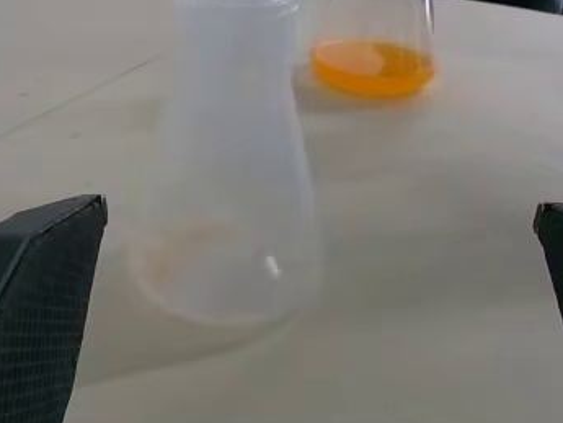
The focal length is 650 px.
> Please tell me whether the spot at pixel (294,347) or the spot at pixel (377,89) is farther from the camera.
The spot at pixel (377,89)
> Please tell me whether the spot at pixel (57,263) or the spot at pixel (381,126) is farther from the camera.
The spot at pixel (381,126)
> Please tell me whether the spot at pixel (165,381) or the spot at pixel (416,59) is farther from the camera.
The spot at pixel (416,59)
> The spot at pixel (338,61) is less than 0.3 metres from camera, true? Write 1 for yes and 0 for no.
0
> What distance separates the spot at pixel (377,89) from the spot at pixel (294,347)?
Around 0.242 metres
